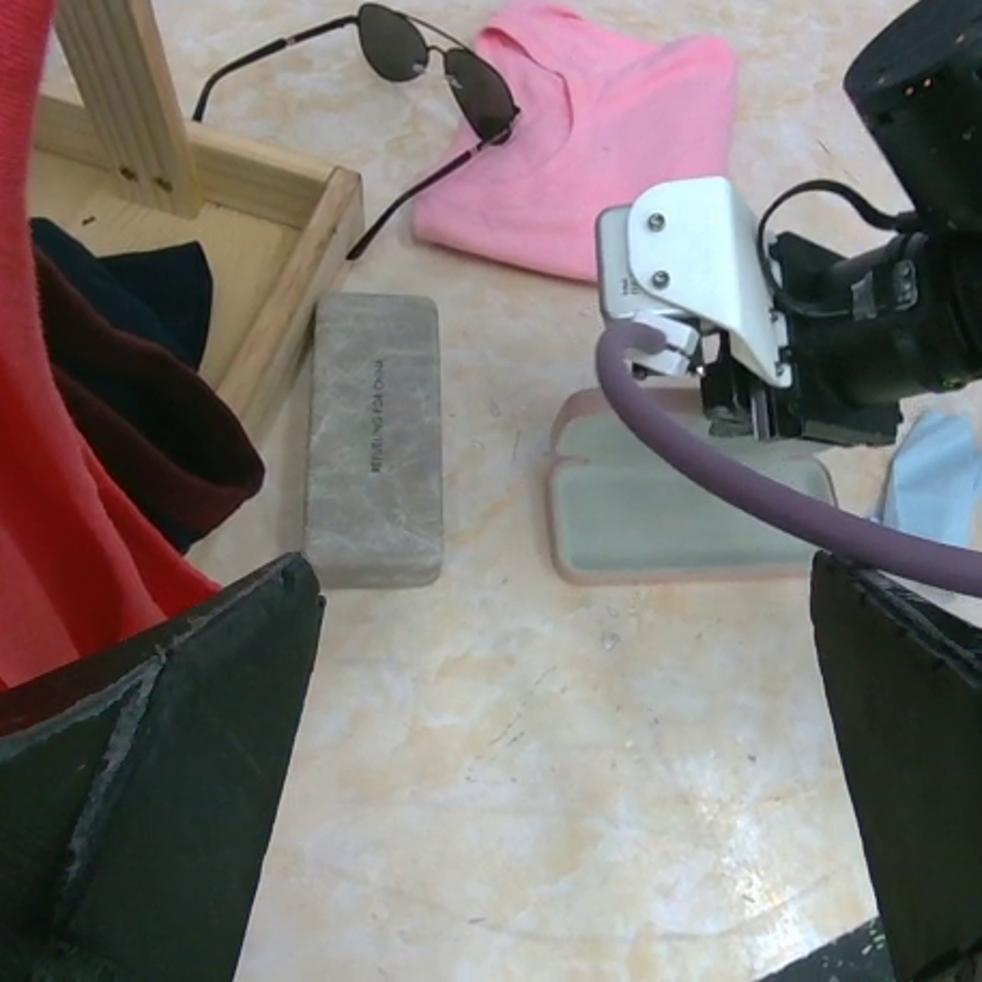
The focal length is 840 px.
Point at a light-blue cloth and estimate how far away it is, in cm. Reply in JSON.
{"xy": [944, 471], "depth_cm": 51.0}
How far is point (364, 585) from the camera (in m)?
0.412
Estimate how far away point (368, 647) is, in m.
0.406
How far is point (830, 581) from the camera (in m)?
0.138
